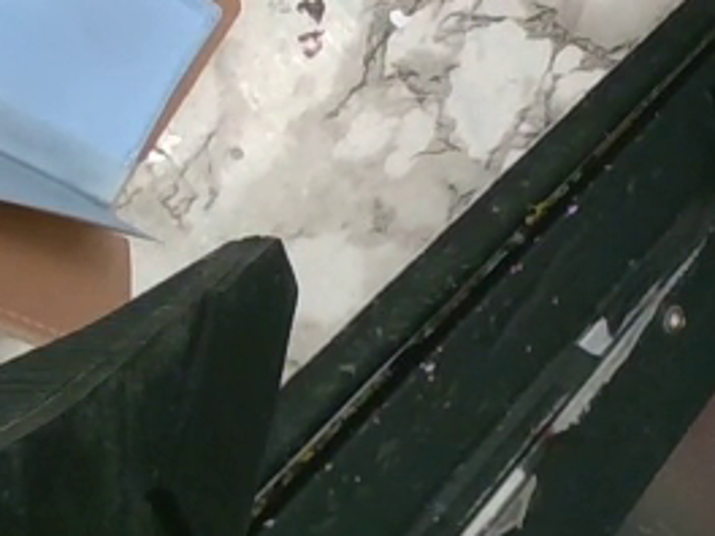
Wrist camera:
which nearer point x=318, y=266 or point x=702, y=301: Point x=318, y=266.
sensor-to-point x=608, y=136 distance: 43.1 cm.
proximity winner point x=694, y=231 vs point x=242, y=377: Point x=242, y=377.
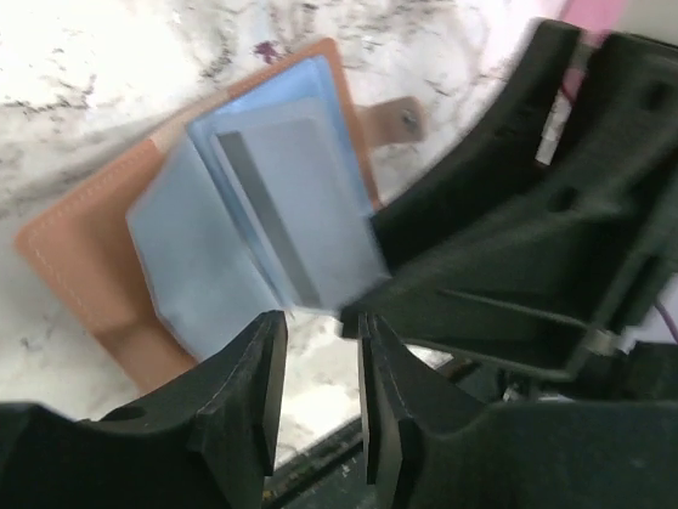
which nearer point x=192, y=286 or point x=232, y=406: Point x=232, y=406.
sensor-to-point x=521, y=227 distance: 13.8 cm.
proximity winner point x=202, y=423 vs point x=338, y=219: Point x=202, y=423.
